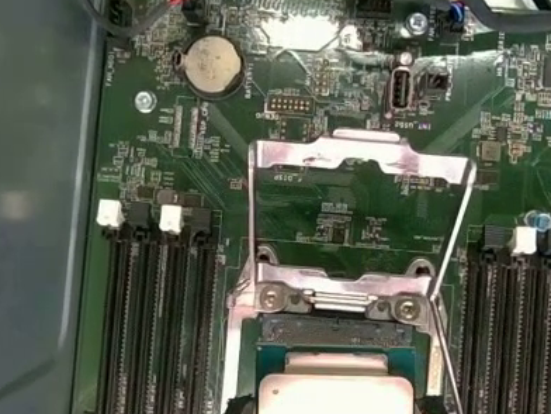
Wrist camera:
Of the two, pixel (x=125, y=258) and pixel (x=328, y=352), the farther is pixel (x=125, y=258).
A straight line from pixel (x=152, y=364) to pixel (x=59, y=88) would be 10 centimetres long.
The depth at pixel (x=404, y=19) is 20 centimetres.
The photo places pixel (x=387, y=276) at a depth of 19 centimetres.
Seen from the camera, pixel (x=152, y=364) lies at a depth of 20 centimetres.
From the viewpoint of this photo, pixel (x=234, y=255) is 20 centimetres away.
